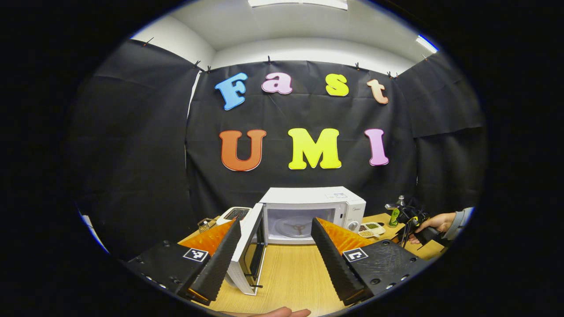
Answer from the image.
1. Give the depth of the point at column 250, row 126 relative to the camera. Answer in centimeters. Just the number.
89
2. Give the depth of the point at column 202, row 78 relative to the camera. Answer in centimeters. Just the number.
91
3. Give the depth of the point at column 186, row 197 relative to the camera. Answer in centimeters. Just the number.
81
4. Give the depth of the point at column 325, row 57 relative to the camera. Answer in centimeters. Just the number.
94
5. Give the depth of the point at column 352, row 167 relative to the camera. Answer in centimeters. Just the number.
83
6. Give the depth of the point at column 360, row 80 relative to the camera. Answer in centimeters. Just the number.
87
